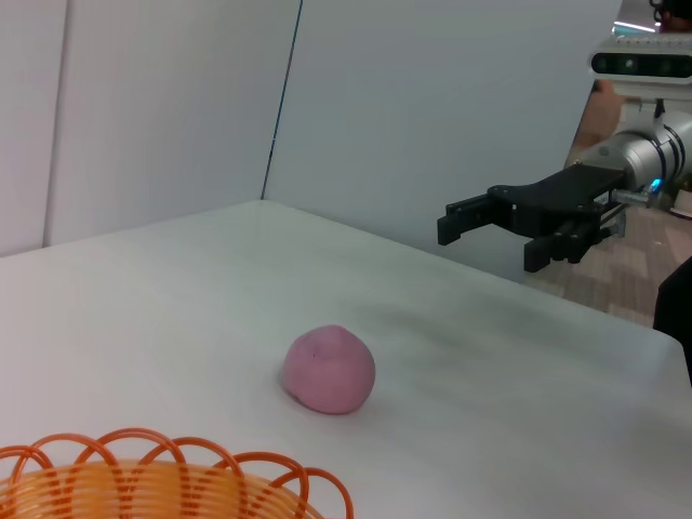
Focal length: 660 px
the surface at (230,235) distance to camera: 75.4 centimeters
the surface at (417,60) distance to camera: 84.4 centimeters
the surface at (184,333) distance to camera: 49.9 centimeters
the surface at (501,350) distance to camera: 60.8 centimeters
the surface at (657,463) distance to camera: 47.6 centimeters
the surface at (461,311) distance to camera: 68.4 centimeters
